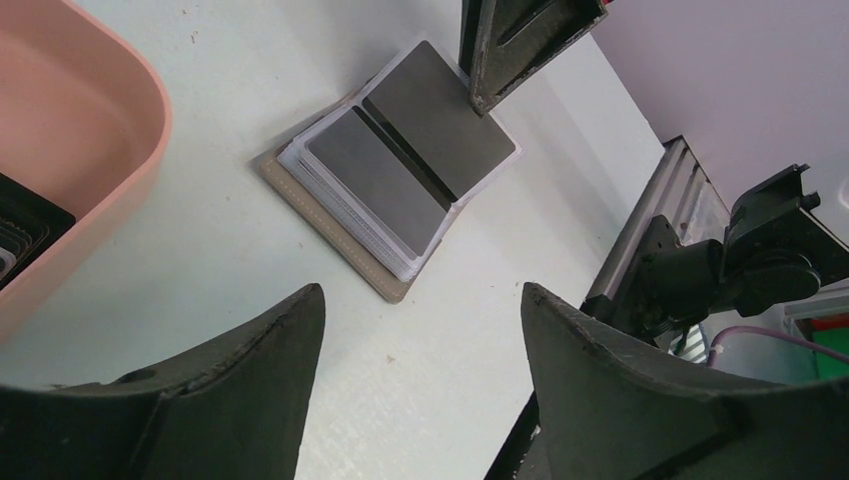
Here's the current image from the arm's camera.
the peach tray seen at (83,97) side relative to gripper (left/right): Left
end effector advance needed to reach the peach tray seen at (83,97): 78 millimetres
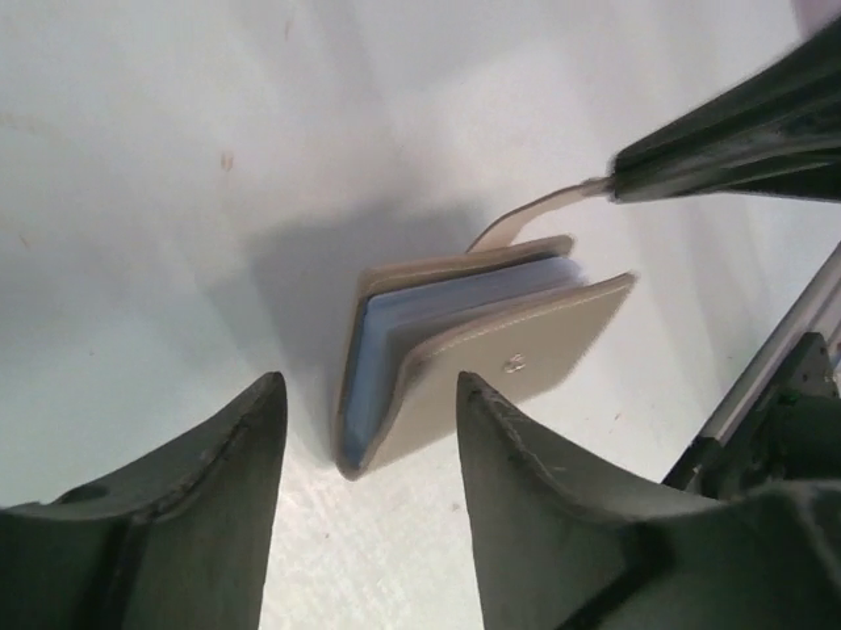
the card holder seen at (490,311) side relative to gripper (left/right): Right
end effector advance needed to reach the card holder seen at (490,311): 33 millimetres
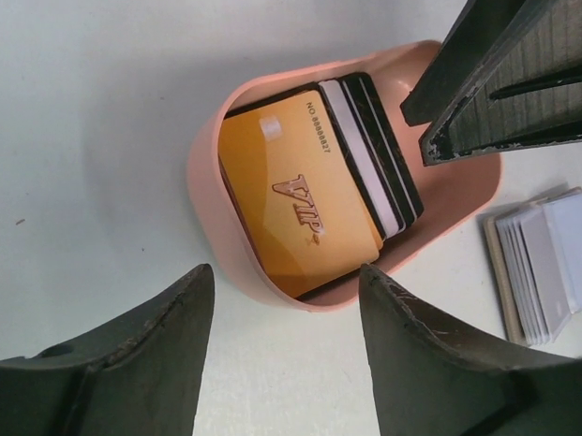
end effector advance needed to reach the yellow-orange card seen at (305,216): 38 millimetres
